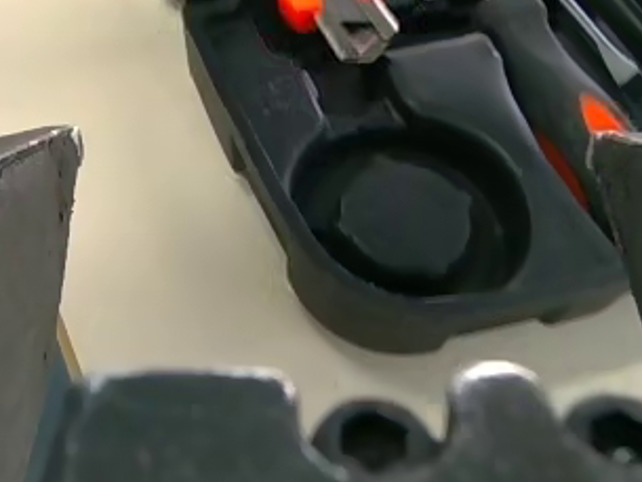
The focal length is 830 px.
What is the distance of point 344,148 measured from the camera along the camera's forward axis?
0.213 meters

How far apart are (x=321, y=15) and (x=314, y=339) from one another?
0.289 feet

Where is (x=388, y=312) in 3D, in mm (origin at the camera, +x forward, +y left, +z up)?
(184, -14, -15)

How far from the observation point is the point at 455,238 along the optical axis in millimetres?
202

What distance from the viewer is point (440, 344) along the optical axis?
0.195 metres

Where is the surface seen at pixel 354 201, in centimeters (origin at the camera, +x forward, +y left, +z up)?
(20.5, -0.8, 1.0)

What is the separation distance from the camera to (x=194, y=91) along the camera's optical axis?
238mm

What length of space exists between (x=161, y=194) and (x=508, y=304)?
9.1 cm

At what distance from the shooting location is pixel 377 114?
21.8 cm

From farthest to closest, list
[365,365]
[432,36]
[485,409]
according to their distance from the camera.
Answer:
1. [432,36]
2. [365,365]
3. [485,409]

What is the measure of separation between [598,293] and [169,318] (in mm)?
100

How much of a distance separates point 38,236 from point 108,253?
0.121 metres

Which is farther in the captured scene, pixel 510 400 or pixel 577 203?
pixel 577 203

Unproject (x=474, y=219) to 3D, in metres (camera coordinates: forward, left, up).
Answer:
(0.208, -0.038, 0.006)

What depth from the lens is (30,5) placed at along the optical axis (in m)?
0.248

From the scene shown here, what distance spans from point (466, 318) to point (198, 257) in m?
0.067

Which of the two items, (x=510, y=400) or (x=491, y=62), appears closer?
(x=510, y=400)

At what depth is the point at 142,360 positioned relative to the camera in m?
0.190

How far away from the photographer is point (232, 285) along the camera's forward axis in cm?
20.4

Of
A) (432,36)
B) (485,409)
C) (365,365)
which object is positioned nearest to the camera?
(485,409)

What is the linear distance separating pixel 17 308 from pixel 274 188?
0.406ft

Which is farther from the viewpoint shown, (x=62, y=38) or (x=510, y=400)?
(x=62, y=38)

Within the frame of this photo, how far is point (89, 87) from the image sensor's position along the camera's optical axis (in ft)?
0.763
